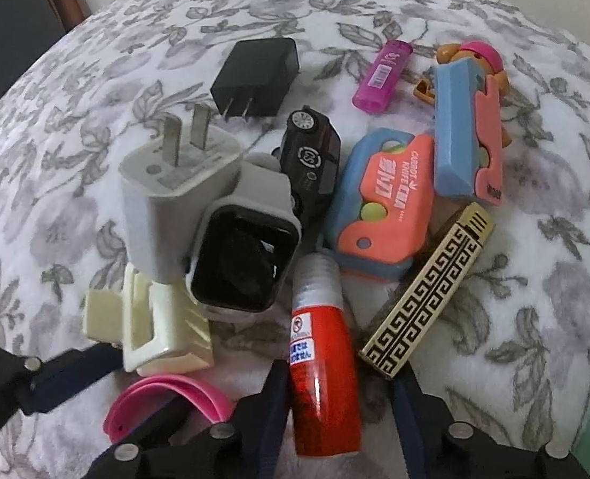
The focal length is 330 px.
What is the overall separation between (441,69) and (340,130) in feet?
0.22

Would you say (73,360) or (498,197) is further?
(498,197)

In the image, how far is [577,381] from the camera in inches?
3.78

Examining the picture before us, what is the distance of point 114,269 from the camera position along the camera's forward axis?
159 mm

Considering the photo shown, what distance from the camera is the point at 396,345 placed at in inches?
4.10

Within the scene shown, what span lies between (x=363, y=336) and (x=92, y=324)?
11.3 centimetres

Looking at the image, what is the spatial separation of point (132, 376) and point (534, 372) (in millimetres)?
182

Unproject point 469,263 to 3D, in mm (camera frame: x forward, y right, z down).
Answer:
(115, 67, 8)

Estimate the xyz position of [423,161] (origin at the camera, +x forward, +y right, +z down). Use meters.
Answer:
(0.134, 0.055, -0.035)

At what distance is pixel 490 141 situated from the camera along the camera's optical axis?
0.12m

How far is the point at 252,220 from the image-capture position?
4.09 inches

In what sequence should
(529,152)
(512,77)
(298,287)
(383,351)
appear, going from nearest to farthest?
1. (383,351)
2. (298,287)
3. (529,152)
4. (512,77)

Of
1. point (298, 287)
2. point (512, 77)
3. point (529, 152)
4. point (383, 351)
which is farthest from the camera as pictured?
point (512, 77)

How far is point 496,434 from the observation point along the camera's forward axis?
96 millimetres

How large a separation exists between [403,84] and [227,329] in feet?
0.59

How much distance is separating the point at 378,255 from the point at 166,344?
8.2 cm

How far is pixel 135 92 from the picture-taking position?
0.24 metres

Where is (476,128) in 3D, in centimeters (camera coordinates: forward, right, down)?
(12.0, 7.5, -5.0)

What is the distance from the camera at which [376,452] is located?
4.05 inches

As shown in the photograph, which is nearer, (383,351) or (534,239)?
(383,351)

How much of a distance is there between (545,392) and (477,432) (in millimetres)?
71

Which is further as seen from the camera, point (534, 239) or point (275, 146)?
point (275, 146)

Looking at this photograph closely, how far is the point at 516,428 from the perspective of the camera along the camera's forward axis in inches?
3.73
